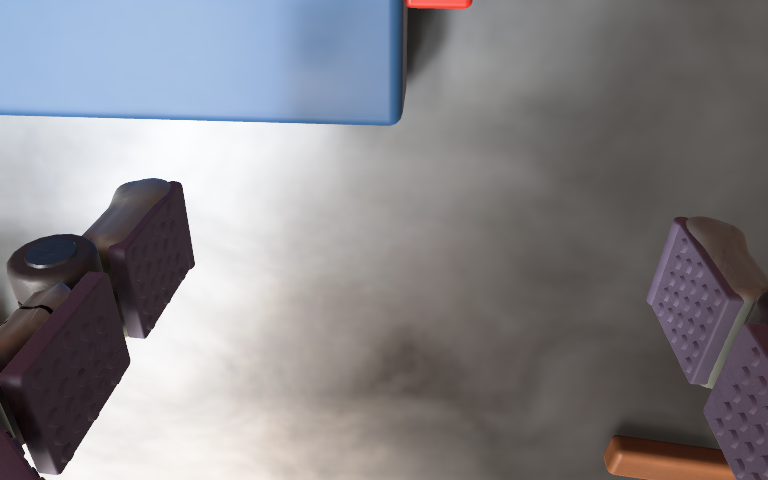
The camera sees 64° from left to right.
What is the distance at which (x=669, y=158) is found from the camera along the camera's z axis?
0.208m

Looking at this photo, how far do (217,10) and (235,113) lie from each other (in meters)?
0.029

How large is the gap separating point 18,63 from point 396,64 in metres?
0.108

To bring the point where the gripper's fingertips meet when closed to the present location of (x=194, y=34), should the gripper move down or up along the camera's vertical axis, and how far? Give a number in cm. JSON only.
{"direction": "up", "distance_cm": 5.6}

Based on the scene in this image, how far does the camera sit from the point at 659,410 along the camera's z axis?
273 millimetres

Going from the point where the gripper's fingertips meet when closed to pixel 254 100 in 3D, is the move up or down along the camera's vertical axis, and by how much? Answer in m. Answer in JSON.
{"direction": "up", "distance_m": 0.040}

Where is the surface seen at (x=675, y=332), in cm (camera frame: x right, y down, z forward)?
(6.0, 1.9, 12.7)

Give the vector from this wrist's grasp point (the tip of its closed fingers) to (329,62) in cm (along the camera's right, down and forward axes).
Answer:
(-2.3, -4.9, 3.0)

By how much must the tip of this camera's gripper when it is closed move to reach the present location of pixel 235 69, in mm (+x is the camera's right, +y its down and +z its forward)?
(-50, -48, 33)

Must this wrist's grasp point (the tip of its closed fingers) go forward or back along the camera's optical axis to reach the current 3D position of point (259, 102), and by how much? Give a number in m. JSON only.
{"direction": "forward", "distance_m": 0.038}

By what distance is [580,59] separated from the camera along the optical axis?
0.192m

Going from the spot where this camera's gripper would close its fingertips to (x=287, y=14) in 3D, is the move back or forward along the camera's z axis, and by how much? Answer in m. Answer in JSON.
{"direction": "forward", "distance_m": 0.024}

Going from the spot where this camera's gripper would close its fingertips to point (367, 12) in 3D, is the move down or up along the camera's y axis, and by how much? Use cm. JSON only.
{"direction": "up", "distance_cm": 5.9}

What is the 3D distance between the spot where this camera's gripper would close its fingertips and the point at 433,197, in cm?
8.5

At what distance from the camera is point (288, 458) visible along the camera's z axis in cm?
31.3

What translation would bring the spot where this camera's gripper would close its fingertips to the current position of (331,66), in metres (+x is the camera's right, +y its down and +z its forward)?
(-0.023, -0.048, 0.030)

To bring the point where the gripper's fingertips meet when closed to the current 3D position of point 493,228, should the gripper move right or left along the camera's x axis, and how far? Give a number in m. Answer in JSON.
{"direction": "right", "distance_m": 0.032}

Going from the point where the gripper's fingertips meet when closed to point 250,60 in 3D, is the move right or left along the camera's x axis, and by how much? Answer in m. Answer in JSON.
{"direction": "left", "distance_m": 0.045}

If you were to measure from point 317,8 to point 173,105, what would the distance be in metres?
0.052

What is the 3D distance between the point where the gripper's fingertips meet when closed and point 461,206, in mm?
88
